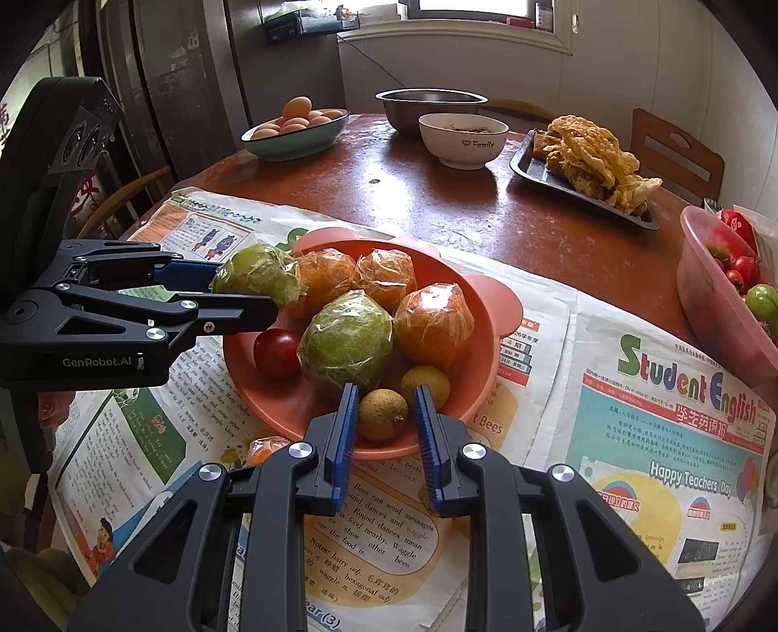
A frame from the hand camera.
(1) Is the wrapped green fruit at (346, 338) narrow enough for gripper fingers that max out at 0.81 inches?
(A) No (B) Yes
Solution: A
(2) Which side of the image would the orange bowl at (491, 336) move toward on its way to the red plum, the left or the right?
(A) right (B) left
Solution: B
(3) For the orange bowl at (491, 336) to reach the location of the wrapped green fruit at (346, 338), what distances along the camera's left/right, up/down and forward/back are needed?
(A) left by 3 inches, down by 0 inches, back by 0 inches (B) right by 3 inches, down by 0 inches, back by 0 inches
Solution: A
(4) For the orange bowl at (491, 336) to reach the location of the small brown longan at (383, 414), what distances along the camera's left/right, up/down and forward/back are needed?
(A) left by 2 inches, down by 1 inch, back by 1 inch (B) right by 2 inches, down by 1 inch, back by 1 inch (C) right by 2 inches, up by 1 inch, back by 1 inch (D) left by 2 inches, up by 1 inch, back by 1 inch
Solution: A
